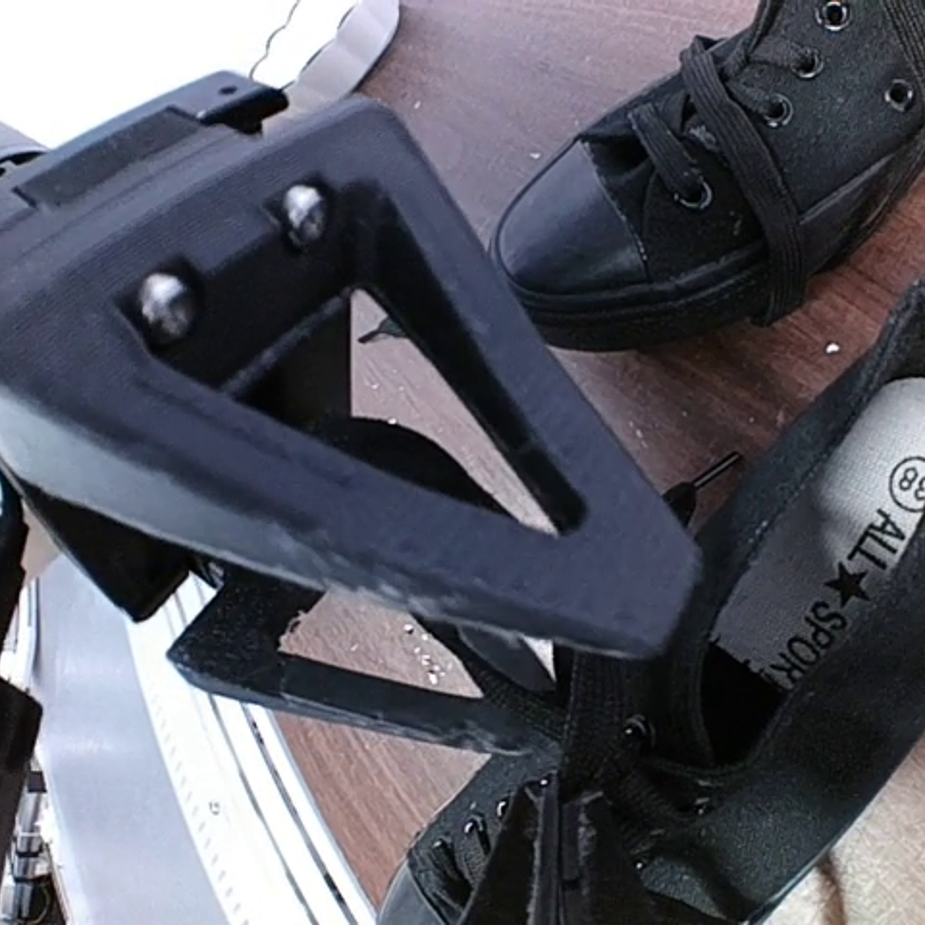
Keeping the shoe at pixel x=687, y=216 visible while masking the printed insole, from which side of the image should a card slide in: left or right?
right
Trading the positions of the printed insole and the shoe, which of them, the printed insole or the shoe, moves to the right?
the shoe
